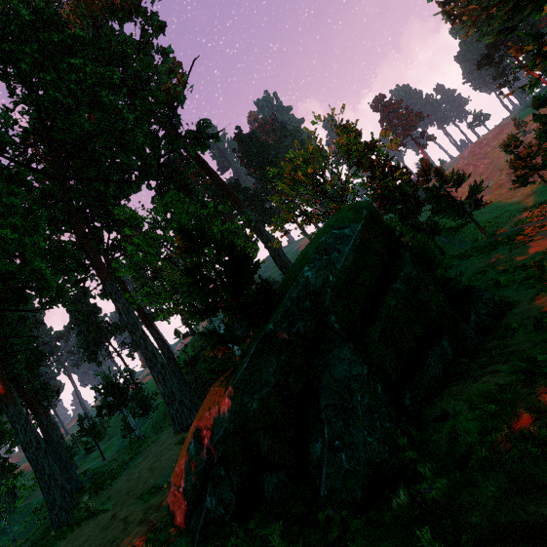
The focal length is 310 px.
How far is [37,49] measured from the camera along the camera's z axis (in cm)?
2335

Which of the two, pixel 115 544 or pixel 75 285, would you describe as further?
pixel 75 285

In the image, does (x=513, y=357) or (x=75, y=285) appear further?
(x=75, y=285)

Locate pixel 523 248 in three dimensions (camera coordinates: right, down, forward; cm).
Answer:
(894, -92, 1137)

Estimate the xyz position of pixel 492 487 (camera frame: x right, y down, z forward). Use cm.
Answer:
(278, 271, 403)

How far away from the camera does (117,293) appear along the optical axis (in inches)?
801

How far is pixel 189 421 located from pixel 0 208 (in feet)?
53.7

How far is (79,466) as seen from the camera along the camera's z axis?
4741 centimetres

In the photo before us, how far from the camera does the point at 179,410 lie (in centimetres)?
1854

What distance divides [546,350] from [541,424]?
1800 mm

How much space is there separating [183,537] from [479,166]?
74.7m

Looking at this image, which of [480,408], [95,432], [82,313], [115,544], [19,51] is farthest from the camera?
[82,313]

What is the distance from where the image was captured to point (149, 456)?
54.1ft

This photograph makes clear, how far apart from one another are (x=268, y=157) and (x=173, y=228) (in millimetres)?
53451

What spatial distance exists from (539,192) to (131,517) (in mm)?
41793

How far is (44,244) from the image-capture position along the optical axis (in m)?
17.9

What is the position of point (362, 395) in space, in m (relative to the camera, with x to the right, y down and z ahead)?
(1.56, 2.15, 5.55)

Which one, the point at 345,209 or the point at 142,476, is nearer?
the point at 345,209

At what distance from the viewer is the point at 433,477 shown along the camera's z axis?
14.7 ft

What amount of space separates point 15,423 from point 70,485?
967 cm

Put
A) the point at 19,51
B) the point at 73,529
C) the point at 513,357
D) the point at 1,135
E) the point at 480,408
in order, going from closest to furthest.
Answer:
1. the point at 480,408
2. the point at 513,357
3. the point at 73,529
4. the point at 19,51
5. the point at 1,135

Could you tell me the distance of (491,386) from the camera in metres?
5.19

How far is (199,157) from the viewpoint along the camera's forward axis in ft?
107
